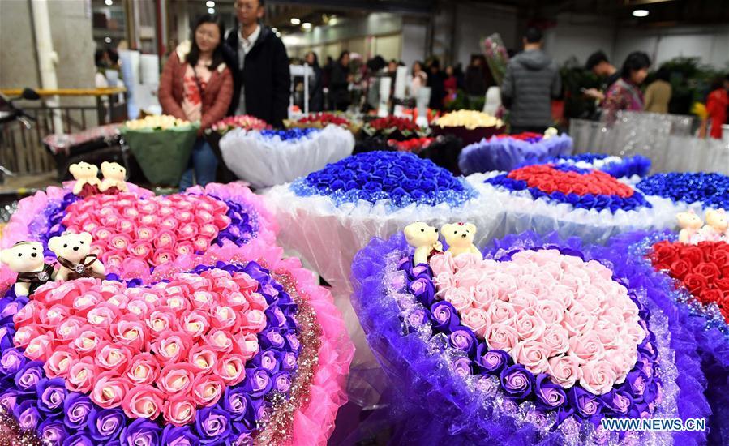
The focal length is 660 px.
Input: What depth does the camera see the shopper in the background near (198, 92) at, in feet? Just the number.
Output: 11.9
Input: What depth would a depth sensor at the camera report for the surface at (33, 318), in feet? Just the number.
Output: 4.8
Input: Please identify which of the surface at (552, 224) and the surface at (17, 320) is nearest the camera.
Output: surface at (17, 320)
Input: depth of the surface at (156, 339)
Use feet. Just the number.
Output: 4.7
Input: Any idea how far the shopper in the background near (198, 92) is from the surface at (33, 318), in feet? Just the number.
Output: 7.8
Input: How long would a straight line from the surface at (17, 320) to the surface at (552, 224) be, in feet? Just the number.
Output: 5.6
